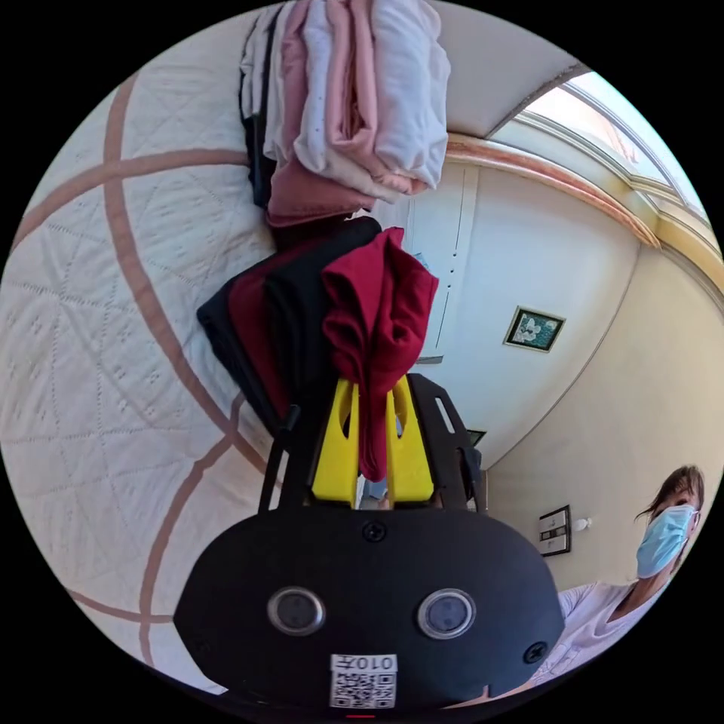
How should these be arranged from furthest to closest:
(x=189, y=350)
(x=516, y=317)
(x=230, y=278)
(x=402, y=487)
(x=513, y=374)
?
(x=513, y=374) → (x=516, y=317) → (x=230, y=278) → (x=189, y=350) → (x=402, y=487)

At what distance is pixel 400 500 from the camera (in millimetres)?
61

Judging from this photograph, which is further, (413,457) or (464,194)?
(464,194)

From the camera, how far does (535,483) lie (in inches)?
86.84

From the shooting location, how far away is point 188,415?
0.104 m

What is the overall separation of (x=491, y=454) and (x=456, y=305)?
3.155 m

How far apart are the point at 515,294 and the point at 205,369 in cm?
217.0

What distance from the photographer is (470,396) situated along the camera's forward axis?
253.3cm

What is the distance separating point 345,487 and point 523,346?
248.9 centimetres

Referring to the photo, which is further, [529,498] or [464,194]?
[529,498]

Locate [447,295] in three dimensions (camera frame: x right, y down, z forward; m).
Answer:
(0.736, -0.653, 1.706)

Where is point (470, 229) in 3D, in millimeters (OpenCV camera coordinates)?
(819, -1076, 1293)

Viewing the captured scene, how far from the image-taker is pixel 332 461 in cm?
7.2

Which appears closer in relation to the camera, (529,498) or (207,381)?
(207,381)

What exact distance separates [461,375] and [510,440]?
1.871 m

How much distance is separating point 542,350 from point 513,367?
392 millimetres

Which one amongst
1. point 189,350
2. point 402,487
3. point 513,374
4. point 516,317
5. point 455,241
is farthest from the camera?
point 513,374

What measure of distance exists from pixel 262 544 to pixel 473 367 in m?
2.528

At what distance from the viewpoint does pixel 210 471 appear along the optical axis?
11.9 cm

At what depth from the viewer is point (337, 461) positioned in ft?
0.237

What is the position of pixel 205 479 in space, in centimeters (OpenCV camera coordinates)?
(-11.3, 7.8, 11.3)

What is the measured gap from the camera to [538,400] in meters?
2.263

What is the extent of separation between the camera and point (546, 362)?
6.183ft
